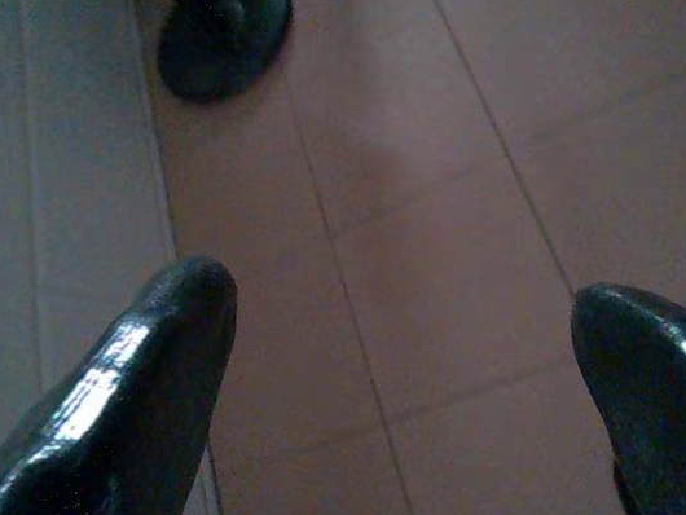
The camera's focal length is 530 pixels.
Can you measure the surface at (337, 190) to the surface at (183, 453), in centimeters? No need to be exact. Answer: 81 cm
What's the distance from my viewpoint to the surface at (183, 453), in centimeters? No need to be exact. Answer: 8 cm
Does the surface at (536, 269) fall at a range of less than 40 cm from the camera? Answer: no
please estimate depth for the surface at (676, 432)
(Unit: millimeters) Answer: 67 mm
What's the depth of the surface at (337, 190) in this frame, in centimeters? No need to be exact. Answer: 88 cm
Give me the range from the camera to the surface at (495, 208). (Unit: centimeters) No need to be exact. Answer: 75 cm
